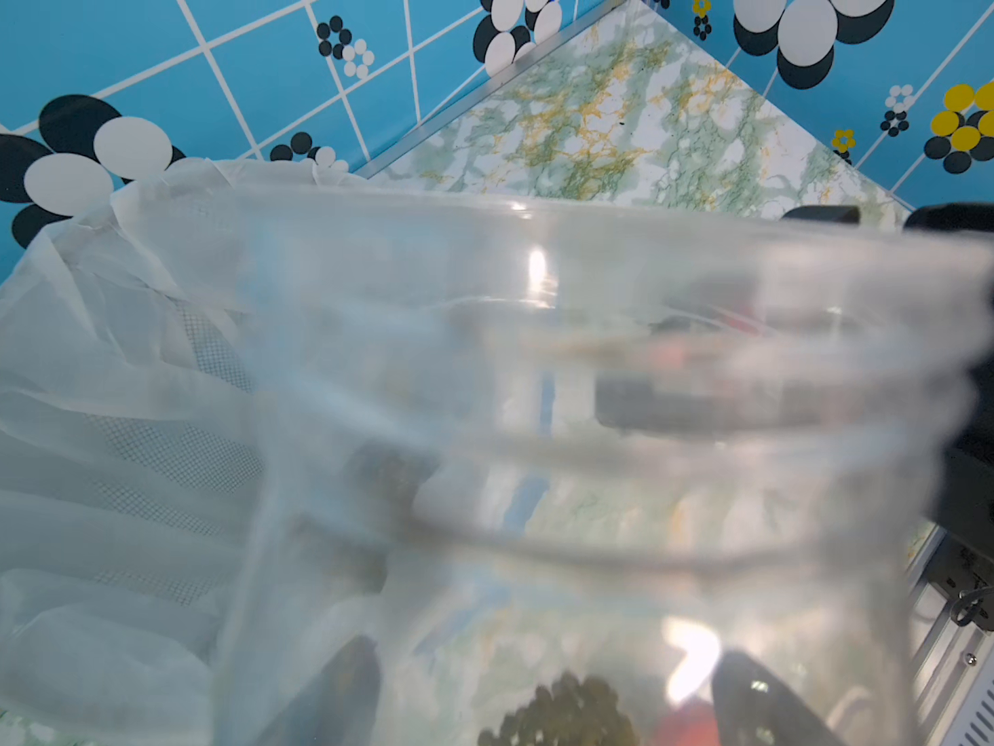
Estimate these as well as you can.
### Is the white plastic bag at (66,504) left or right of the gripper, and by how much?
That's 22.5 cm to the left.

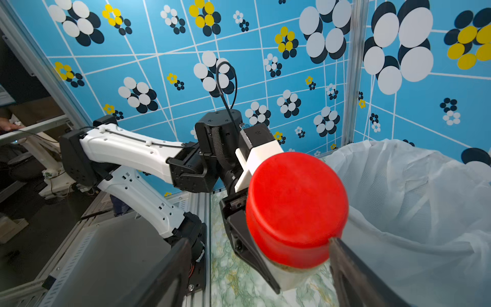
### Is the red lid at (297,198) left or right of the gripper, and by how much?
That's 2.5 cm to the right.

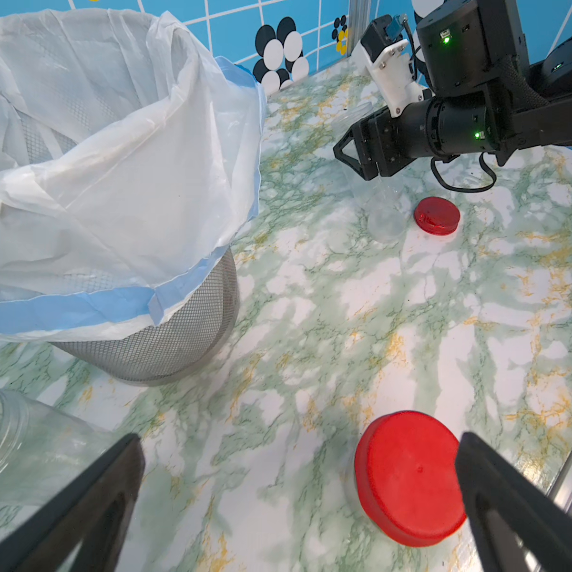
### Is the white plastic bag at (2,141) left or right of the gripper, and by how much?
That's 25.8 cm to the left.

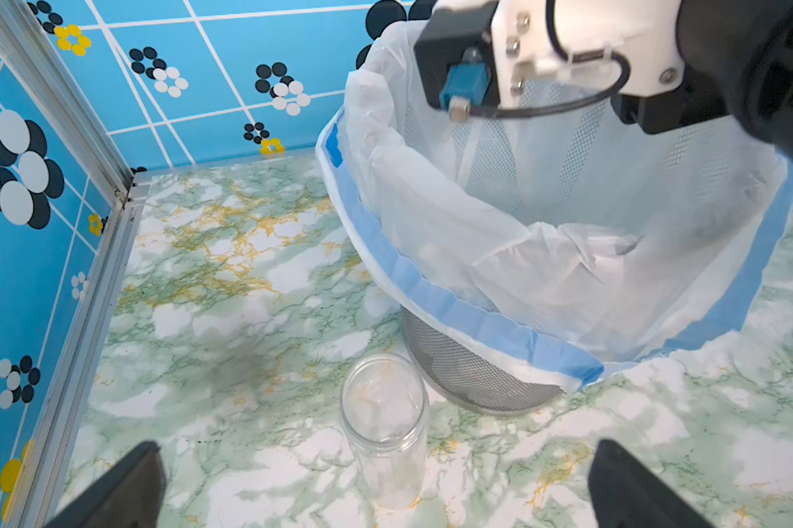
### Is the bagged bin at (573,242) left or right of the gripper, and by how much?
That's 9.1 cm to the right.

